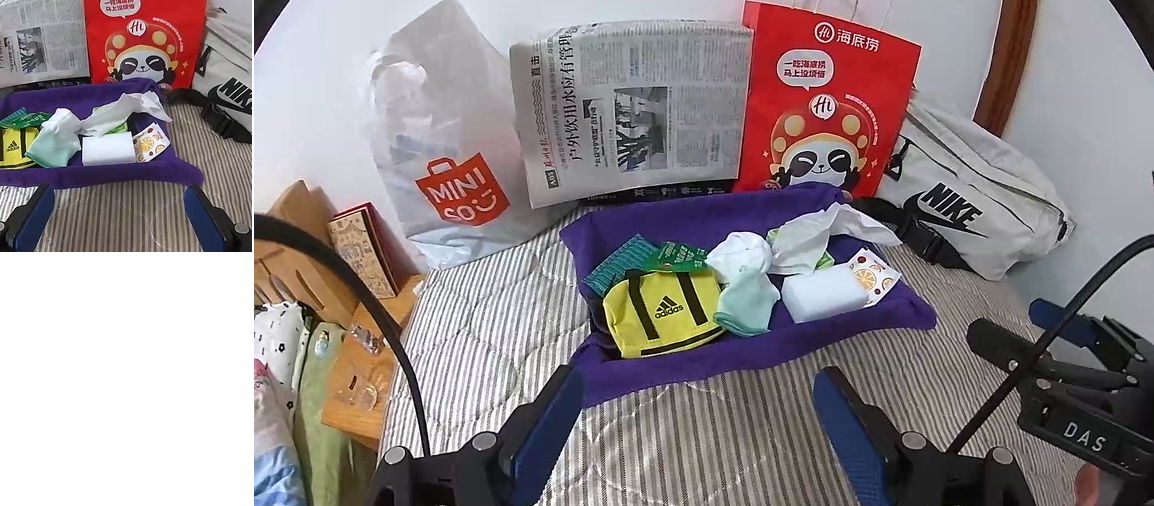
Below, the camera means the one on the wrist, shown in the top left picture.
The longest visible dimension of the plain white sponge block @ (x=107, y=151) is 7.9 centimeters.
The estimated depth of the plain white sponge block @ (x=107, y=151) from the camera is 30.5 centimeters.
